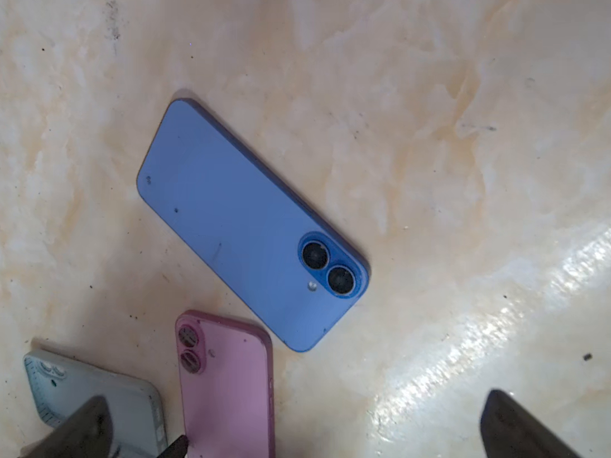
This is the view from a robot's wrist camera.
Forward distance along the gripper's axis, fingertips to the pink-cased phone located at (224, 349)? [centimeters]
11.5 cm

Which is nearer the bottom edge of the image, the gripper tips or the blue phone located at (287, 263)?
the gripper tips

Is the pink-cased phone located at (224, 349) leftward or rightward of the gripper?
left

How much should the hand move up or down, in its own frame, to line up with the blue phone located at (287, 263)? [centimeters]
down 3.2 cm

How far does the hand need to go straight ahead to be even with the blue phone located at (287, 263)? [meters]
0.109 m

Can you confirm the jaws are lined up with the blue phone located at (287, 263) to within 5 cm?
yes

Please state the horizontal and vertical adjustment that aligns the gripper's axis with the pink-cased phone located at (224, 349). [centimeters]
left 4.1 cm / down 9.8 cm

